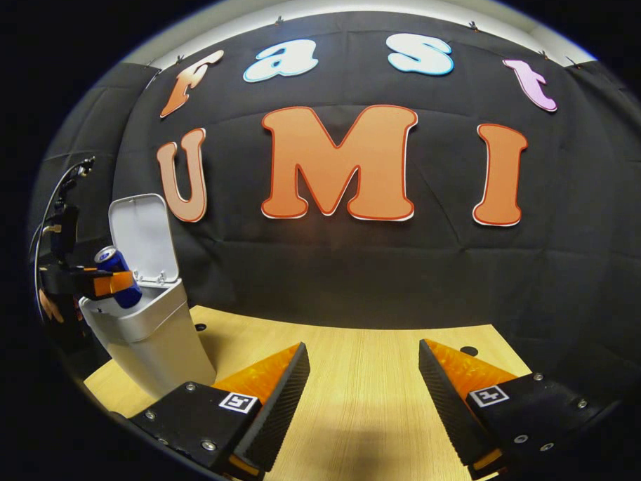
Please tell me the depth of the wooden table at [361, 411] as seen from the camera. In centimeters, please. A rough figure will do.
The depth is 31 centimeters.
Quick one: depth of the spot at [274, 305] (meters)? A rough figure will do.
The depth is 0.65 meters.
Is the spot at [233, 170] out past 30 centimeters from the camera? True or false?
True
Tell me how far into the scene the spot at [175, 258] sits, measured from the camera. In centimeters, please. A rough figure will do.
It's about 36 centimeters away.
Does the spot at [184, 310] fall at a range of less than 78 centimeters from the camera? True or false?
True
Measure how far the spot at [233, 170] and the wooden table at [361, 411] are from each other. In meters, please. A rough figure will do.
It's about 0.70 meters.
